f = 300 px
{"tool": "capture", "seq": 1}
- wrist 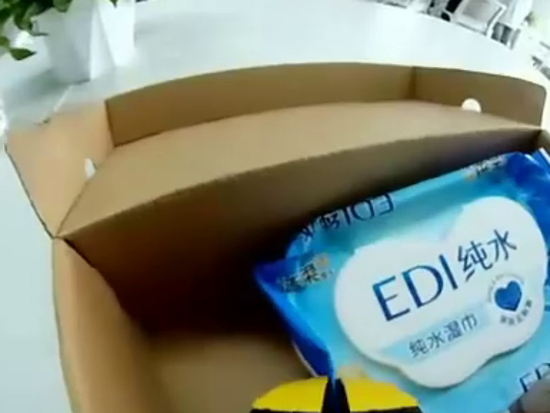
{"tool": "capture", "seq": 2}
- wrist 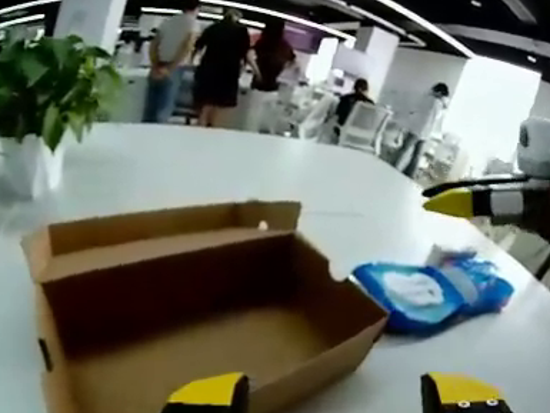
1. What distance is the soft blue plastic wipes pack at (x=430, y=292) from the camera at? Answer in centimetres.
38.6cm
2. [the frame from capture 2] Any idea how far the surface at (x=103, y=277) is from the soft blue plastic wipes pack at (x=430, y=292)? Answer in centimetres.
41.7cm
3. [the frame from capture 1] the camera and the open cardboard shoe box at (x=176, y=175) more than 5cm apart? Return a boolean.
true
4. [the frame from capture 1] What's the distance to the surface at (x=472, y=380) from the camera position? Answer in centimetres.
8.9cm
